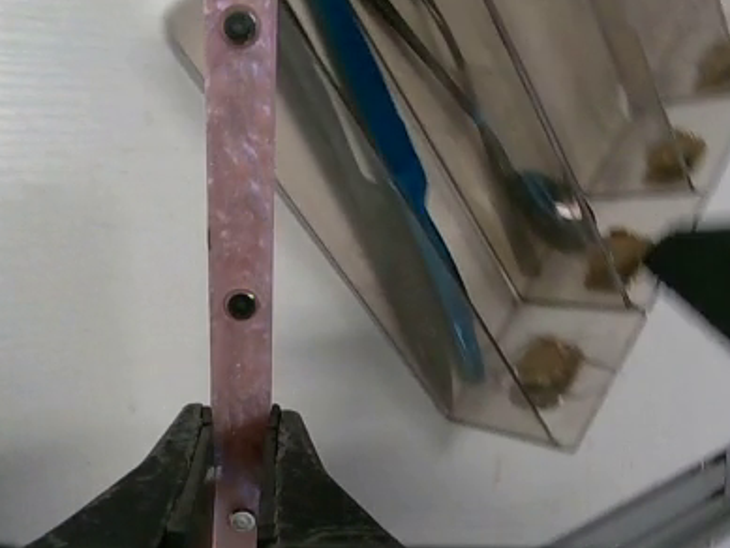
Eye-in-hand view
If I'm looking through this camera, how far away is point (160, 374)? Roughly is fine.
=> 25 centimeters.
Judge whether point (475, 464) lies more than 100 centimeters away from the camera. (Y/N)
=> N.
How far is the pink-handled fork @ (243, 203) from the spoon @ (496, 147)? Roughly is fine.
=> 27 centimeters.
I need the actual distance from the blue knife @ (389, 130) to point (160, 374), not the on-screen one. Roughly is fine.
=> 14 centimeters.
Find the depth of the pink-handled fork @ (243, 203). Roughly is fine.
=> 13 centimeters.
